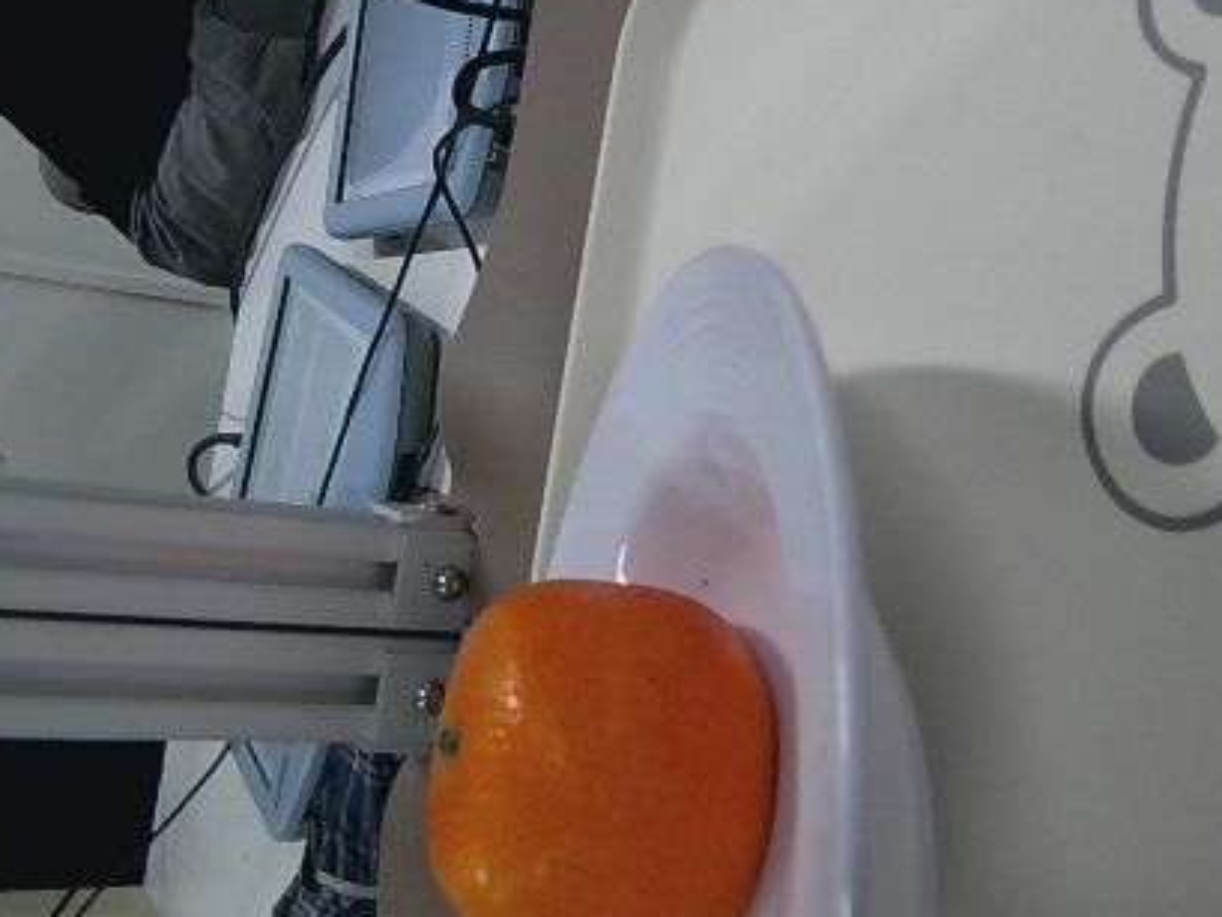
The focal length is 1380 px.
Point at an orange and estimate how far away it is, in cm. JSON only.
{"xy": [605, 742], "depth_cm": 18.7}
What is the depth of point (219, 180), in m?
1.047
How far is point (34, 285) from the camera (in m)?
2.212
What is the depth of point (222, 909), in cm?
89.1
